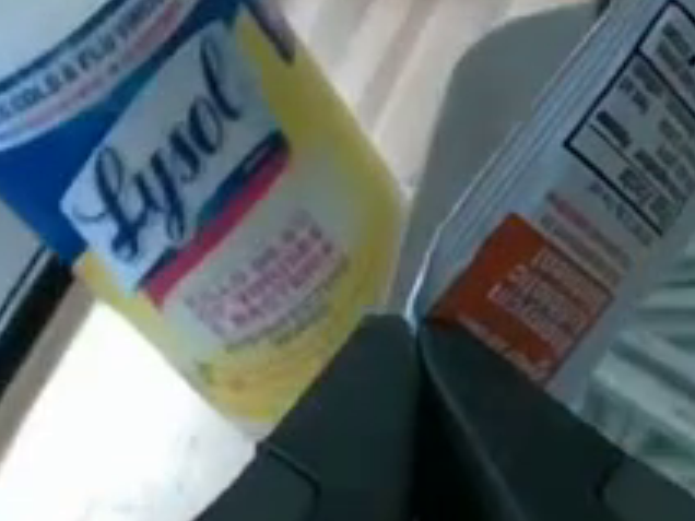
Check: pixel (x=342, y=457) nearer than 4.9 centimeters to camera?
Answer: No.
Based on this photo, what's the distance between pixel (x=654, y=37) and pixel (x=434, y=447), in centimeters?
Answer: ~5.2 centimeters.
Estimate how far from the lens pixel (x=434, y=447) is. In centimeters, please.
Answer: ~9.1 centimeters.
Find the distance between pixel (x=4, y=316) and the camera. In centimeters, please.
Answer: ~51.5 centimeters.
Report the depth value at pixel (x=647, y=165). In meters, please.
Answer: ~0.115 meters.
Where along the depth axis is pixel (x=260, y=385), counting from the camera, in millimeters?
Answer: ~361 millimeters.
